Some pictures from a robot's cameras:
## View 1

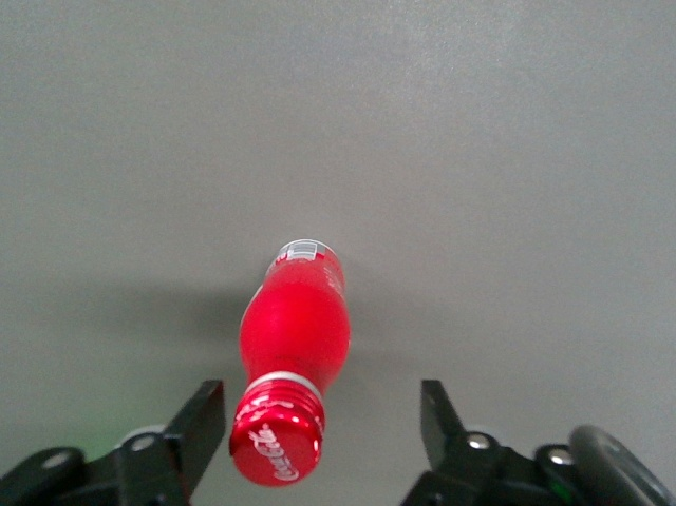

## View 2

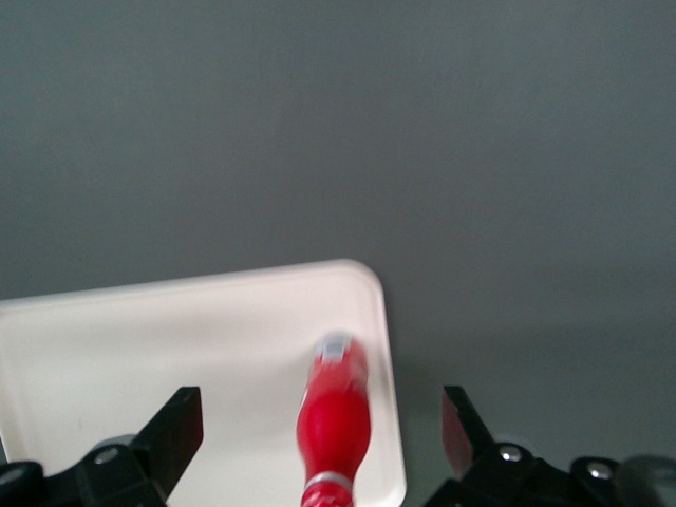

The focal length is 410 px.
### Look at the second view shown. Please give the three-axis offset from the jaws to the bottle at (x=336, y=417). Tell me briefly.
0.005 meters to the right, 0.062 meters down and 0.093 meters forward, gripper frame.

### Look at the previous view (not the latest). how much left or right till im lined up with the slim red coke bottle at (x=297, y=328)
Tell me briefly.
Roughly 0.008 meters to the left for the slim red coke bottle at (x=297, y=328).

